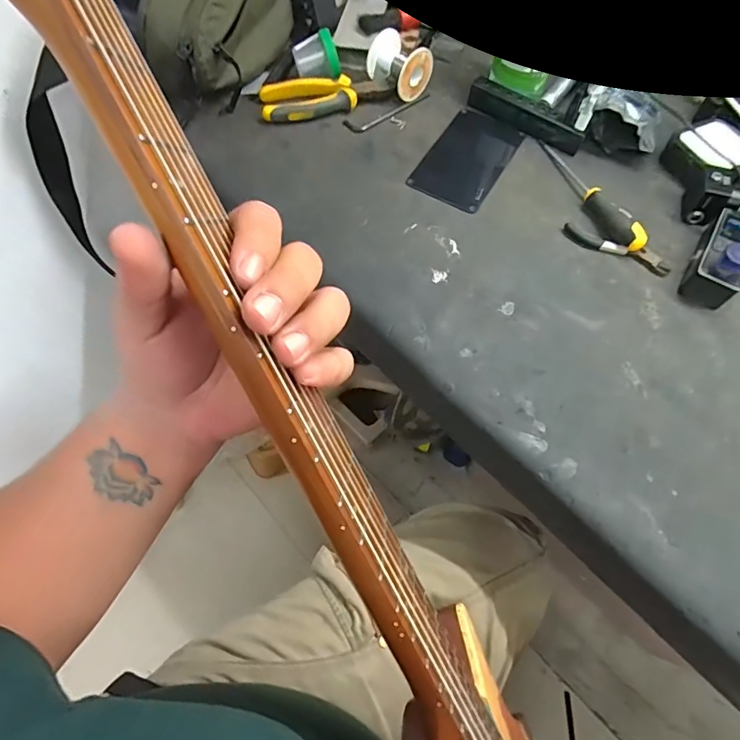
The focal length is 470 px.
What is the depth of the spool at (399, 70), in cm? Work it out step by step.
Opposite edges: (369, 48), (429, 82)
Actual span across the view: about 8.0 cm
Span in pixels = sqrt((429 - 369)^2 + (82 - 48)^2) = 69 px
Distance = focal length * actual span / span in pixels = 470 * 8.0 / 69 = 54.5 cm
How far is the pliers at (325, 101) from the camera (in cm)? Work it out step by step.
Opposite edges: (260, 104), (391, 89)
Actual span across the view: about 15.0 cm
Span in pixels = sqrt((391 - 260)^2 + (104 - 89)^2) = 132 px
Distance = focal length * actual span / span in pixels = 470 * 15.0 / 132 = 53.4 cm
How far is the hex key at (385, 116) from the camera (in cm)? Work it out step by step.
Opposite edges: (342, 124), (429, 97)
Actual span across the view: about 10.6 cm
Span in pixels = sqrt((429 - 342)^2 + (124 - 97)^2) = 91 px
Distance = focal length * actual span / span in pixels = 470 * 10.6 / 91 = 54.7 cm
